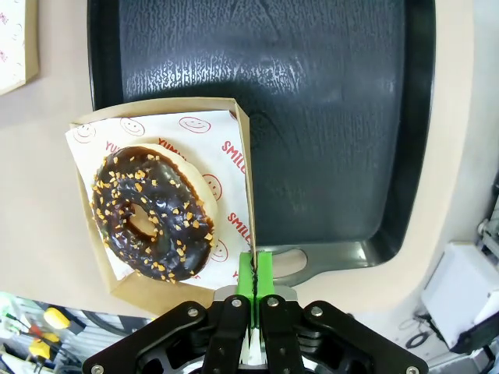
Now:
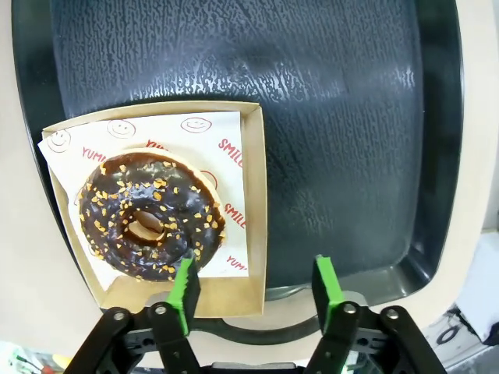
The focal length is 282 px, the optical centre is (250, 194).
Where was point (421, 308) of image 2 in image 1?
[388, 285]
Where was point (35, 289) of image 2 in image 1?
[55, 237]
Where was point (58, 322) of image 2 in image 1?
[71, 270]
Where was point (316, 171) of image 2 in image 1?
[313, 156]
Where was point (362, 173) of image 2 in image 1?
[347, 161]
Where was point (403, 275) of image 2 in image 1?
[373, 248]
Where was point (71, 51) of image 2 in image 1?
[135, 37]
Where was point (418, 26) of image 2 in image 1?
[404, 57]
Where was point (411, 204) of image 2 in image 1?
[383, 191]
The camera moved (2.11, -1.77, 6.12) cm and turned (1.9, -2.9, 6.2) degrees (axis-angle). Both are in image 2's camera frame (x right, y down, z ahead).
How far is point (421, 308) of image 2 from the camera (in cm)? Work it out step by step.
In image 1: (388, 285)
Lens distortion: too large to triangulate
Estimated depth ≈ 26.4 cm
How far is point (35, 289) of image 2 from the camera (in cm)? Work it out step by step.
In image 1: (55, 237)
Lens distortion: too large to triangulate
Estimated depth ≈ 23.5 cm
